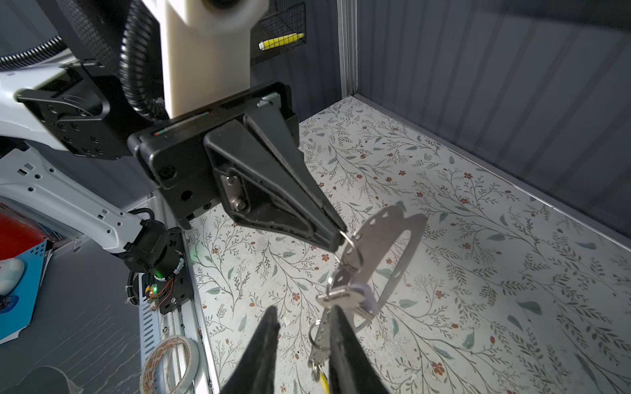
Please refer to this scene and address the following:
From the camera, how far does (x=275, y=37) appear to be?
519 mm

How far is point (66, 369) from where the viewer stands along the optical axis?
43.8 cm

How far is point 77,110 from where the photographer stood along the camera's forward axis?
175mm

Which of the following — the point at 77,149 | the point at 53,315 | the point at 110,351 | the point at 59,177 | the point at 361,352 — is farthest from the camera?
the point at 53,315

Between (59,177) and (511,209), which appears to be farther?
(511,209)

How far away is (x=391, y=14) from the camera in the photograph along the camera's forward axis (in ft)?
1.973

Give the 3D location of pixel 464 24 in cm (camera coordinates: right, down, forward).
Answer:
(33.9, -33.6, 46.8)

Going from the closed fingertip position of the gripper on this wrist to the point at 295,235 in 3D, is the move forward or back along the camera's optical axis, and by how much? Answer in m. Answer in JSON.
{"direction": "forward", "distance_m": 0.027}

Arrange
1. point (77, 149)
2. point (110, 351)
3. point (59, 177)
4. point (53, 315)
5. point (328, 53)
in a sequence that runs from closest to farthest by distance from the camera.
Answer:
point (77, 149), point (59, 177), point (110, 351), point (53, 315), point (328, 53)

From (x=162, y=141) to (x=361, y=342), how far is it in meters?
0.408

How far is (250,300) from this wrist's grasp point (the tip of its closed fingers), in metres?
0.406

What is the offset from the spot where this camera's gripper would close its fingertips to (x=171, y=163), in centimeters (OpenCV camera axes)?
(-6.6, -6.4, 1.2)

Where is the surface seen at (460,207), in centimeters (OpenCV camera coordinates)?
(34.2, 2.9, 48.8)

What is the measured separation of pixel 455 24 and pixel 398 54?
175mm

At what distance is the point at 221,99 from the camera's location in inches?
5.11

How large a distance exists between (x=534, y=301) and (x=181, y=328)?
2.108 feet

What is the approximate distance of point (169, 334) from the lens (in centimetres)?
44.2

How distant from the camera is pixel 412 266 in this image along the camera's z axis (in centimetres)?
43.2

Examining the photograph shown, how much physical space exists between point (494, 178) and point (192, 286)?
2.403 feet

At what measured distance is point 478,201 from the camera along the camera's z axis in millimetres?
488

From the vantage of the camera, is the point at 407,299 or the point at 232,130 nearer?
the point at 232,130

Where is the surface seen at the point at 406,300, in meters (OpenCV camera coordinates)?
(0.182, 0.181, 0.399)

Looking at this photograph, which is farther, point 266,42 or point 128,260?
point 266,42

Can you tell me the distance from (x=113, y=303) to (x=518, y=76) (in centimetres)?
97.5

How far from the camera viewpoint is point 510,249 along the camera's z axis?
41.7 cm

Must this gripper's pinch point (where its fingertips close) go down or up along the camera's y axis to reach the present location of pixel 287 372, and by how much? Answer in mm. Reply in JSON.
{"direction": "down", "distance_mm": 229}

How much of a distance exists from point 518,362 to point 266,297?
1.355 ft
